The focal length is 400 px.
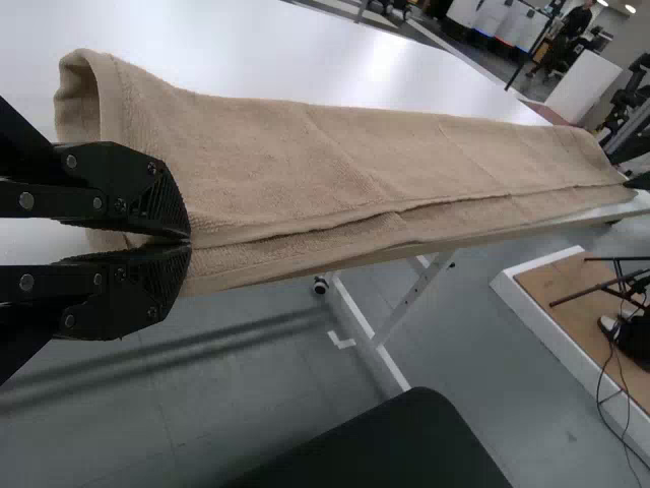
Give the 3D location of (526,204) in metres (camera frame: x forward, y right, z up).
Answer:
(0.429, 0.218, 0.038)

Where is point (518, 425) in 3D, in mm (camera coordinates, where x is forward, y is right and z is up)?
(1271, 624, -596)

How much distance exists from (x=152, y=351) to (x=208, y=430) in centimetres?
24.6

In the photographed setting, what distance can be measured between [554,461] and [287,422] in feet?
2.829

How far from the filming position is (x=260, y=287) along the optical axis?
1282mm

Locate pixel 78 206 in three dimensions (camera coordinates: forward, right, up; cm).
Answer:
(11.6, -7.2, 1.0)

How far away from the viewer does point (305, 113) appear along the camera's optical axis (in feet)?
1.132

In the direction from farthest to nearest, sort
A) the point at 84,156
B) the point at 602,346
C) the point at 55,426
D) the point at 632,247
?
the point at 632,247 → the point at 602,346 → the point at 55,426 → the point at 84,156

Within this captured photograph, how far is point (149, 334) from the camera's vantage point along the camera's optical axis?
1030 mm

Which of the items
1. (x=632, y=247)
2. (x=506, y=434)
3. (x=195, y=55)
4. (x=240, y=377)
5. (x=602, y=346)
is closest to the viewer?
(x=195, y=55)

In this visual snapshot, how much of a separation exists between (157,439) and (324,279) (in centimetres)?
69.9

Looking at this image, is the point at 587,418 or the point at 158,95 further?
the point at 587,418

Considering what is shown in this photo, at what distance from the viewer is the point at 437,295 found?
1606 millimetres

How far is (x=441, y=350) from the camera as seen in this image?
138.8 centimetres

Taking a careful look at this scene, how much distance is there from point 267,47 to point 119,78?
1.063 ft

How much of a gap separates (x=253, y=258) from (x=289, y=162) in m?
0.100

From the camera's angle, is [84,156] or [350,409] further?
[350,409]

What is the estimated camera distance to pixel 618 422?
1.448 meters

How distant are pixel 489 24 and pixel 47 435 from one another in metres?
9.028

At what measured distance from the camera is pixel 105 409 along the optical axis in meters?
0.870

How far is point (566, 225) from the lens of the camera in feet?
1.526

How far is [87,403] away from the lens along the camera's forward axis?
2.842ft

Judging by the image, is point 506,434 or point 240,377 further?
point 506,434
